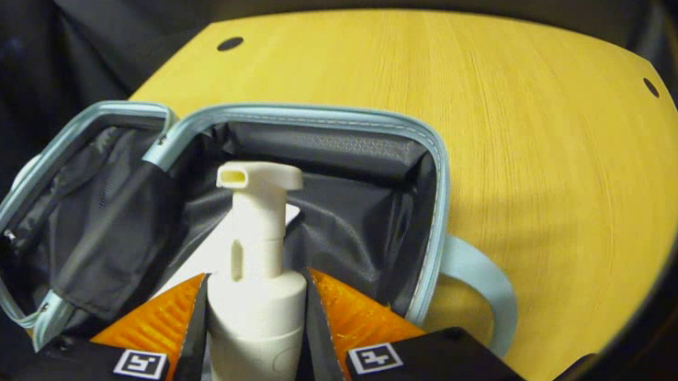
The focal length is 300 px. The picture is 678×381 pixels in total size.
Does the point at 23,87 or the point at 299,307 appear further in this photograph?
the point at 23,87

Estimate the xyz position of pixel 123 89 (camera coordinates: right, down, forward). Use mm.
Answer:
(-656, -349, 677)

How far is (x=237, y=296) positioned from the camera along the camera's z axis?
0.349 feet

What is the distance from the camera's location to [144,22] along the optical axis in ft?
1.693

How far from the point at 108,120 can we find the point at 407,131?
38.0 cm

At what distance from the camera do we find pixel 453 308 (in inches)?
8.22

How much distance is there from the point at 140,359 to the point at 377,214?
0.214m

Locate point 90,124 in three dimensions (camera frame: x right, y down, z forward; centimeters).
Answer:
(-33.6, -9.6, 28.6)

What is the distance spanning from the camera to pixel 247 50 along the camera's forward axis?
0.452 metres

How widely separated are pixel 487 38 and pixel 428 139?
361 mm

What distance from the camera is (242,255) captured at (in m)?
0.115

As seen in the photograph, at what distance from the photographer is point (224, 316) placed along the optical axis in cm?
10.5

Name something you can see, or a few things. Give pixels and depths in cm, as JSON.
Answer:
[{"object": "suitcase handle", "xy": [484, 282], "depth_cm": 20.6}, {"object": "white pump bottle", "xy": [254, 327], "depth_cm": 10.5}]

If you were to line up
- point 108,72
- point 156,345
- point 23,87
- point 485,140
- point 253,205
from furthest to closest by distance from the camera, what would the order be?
point 108,72
point 23,87
point 485,140
point 253,205
point 156,345

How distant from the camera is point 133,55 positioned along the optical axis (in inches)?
23.04

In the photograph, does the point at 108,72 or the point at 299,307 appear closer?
the point at 299,307

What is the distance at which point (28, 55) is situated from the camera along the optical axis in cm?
35.6

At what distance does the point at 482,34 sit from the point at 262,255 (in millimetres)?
528
